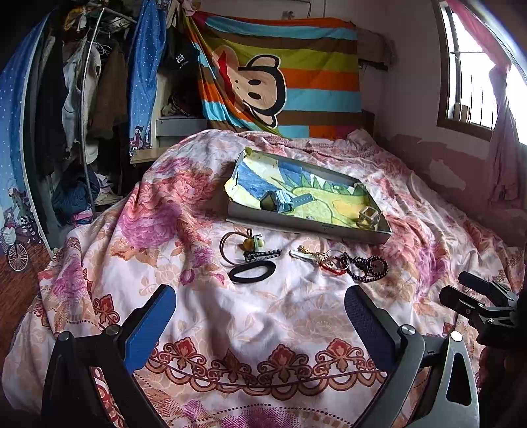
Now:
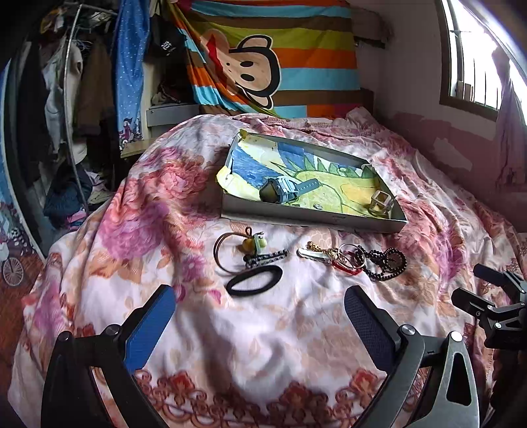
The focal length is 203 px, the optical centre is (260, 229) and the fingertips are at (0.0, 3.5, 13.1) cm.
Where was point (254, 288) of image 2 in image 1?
[251, 277]
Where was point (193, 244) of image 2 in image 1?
[203, 239]
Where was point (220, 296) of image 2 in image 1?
[223, 279]
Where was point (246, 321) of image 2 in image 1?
[243, 300]
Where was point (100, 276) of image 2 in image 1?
[121, 258]
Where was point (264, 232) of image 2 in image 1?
[262, 235]
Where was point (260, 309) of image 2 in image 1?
[255, 295]
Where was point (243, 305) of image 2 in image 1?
[241, 290]
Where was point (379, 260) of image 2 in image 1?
[363, 266]
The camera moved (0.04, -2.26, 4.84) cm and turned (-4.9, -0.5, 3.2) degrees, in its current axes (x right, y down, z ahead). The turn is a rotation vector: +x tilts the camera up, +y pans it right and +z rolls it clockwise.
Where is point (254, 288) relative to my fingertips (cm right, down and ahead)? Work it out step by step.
Match in image 1: (251, 277)
Lens distortion: small
Without the rotation = (251, 277) rotated by (4.9, 0.5, -3.2) degrees = (255, 259)
Disparity in y = 259 - 288 = -29 px
Pixels from centre = 259 - 229 = 30 px
Depth = (focal length * move down - pixels from centre * move ahead) / disparity = (203 * (-2.26) - 30 * 4.84) / (-29) = (-458.78 - 145.2) / (-29) = -603.98 / (-29) = 20.8 cm
Right of the camera ≈ -0.7 cm
Down from the camera ≈ 6.2 cm
Offset = (right, down, depth) - fingertips = (-0.7, 6.2, 20.8) - (0.0, 3.5, 13.1) = (-0.7, 2.7, 7.7) cm
Would the fingertips close on that exact spot? no
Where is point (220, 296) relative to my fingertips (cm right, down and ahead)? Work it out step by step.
Match in image 1: (223, 279)
Lens distortion: small
Without the rotation = (223, 279) rotated by (4.9, 0.5, -3.2) degrees = (228, 263)
Disparity in y = 263 - 296 = -33 px
Pixels from centre = 263 - 229 = 34 px
Depth = (focal length * move down - pixels from centre * move ahead) / disparity = (203 * (-2.26) - 34 * 4.84) / (-33) = (-458.78 - 164.56) / (-33) = -623.34 / (-33) = 18.9 cm
Right of the camera ≈ -3.9 cm
Down from the camera ≈ 6.6 cm
Offset = (right, down, depth) - fingertips = (-3.9, 6.6, 18.9) - (0.0, 3.5, 13.1) = (-3.9, 3.1, 5.8) cm
Would the fingertips close on that exact spot? no
